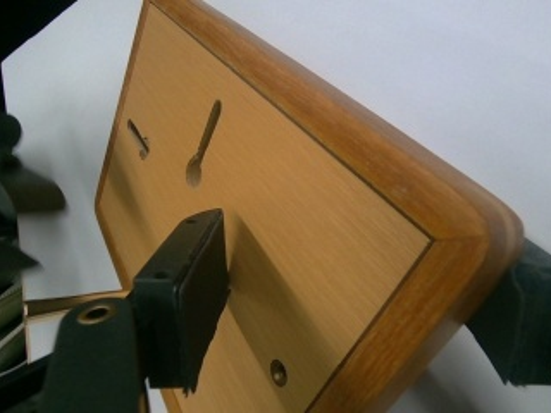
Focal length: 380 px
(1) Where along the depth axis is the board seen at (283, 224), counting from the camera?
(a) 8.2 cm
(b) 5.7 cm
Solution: a
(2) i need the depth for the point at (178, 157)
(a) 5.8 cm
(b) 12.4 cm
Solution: b
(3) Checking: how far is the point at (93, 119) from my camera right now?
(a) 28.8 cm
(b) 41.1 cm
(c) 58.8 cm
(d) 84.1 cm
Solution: a
